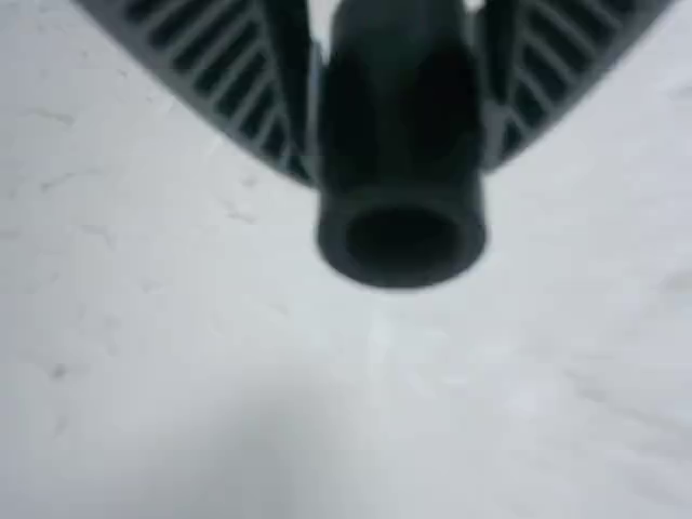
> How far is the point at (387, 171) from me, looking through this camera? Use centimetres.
7.7
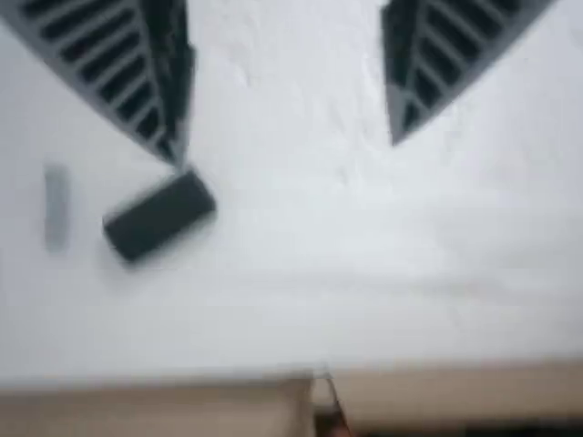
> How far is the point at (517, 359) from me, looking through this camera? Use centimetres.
24.6
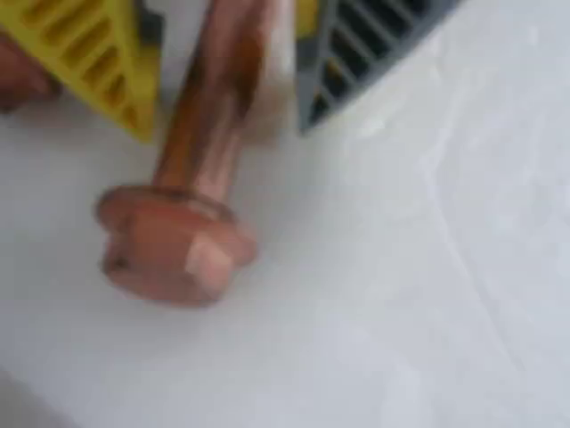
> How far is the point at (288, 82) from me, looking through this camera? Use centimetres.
11.6
